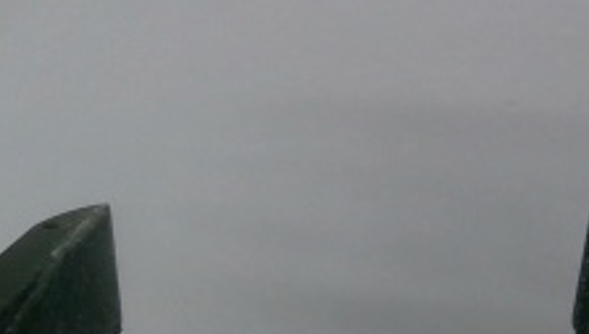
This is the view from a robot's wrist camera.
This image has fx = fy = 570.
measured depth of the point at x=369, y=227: 14.8 centimeters
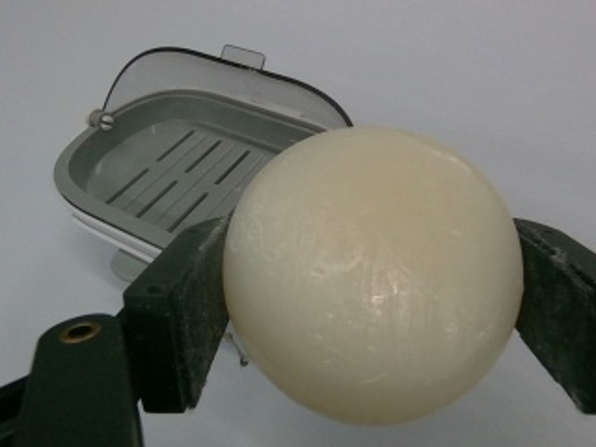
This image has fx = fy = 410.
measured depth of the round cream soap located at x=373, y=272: 7.5 centimeters
